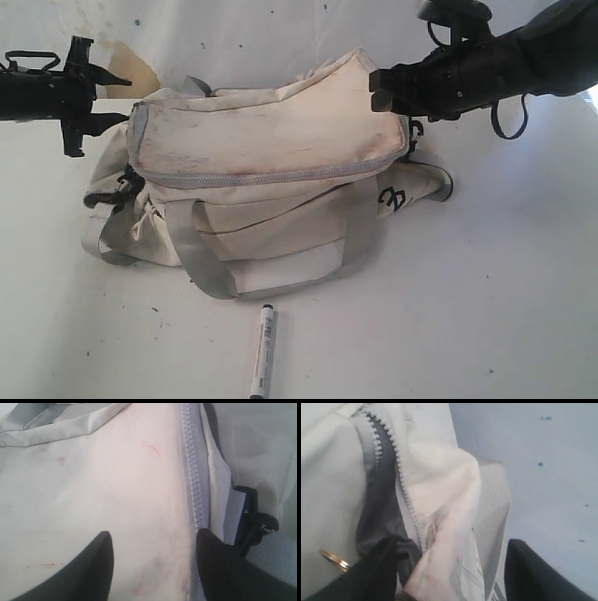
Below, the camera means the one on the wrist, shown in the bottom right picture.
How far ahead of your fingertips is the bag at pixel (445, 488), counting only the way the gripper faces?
7.6 centimeters
